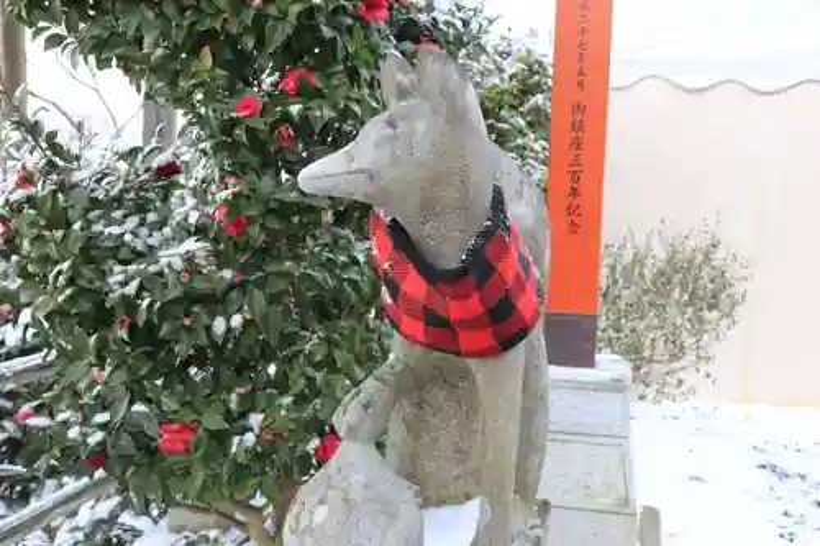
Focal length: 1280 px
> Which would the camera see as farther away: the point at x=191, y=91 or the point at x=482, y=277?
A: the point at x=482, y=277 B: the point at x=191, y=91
B
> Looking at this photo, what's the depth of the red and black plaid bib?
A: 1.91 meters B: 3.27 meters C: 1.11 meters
A
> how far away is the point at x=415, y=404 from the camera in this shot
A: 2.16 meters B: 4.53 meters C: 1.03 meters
A
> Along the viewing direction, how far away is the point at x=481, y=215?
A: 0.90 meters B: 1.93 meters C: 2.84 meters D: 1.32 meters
B
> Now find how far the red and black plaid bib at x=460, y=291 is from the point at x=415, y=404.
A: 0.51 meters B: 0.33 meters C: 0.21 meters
B
